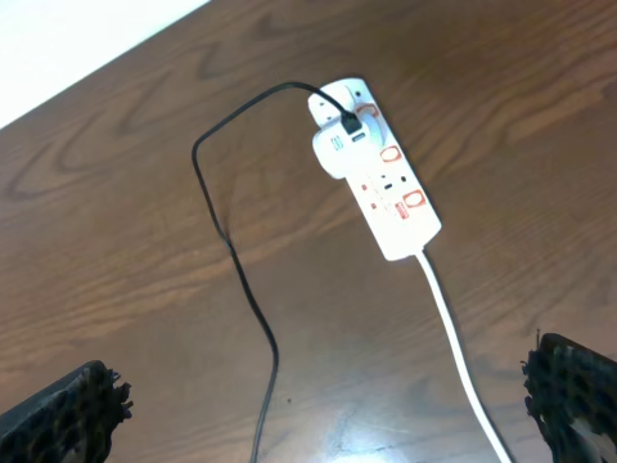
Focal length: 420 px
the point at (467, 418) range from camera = 0.404m
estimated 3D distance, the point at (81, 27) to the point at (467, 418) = 0.627m
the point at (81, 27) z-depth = 0.515m
